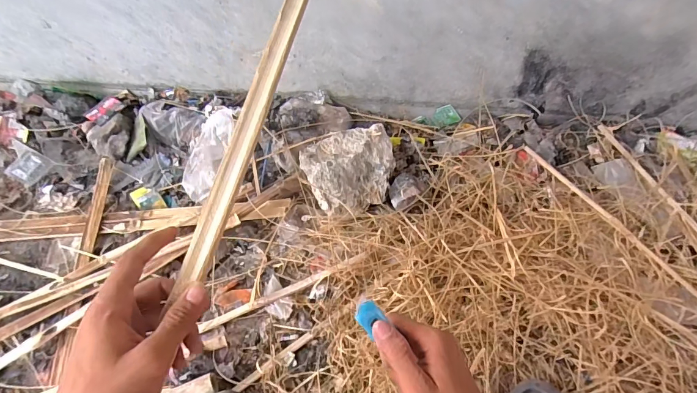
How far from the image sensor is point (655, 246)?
34.48 inches

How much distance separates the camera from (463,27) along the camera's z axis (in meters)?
0.869

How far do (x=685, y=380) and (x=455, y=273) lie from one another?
44.9 cm

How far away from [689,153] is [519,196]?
495 millimetres

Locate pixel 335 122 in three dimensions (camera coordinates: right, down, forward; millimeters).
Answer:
(-34, -197, 1041)

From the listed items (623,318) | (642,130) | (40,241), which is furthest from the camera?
(642,130)

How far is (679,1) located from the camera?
793 millimetres

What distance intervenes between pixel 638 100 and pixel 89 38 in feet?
4.508

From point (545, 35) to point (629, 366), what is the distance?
27.46 inches

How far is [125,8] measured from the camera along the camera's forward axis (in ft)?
2.866

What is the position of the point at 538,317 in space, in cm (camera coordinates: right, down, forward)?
(37.8, 23.9, 77.1)

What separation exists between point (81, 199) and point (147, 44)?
40.3 cm

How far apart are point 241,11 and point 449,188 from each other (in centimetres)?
62.4

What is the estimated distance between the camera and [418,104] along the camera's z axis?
1.064 metres

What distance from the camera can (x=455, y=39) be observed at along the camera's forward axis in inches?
35.27

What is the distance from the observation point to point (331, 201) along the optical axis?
87.9 centimetres

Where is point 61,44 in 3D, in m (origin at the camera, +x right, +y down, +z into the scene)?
(-0.698, -0.369, 0.945)

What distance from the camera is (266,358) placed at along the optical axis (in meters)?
0.739

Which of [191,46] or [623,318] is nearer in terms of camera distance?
[623,318]

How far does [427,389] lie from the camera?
1.047 feet

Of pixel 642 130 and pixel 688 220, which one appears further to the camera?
pixel 642 130

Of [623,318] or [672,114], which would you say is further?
[672,114]

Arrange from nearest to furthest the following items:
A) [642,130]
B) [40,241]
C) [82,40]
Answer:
[40,241], [82,40], [642,130]
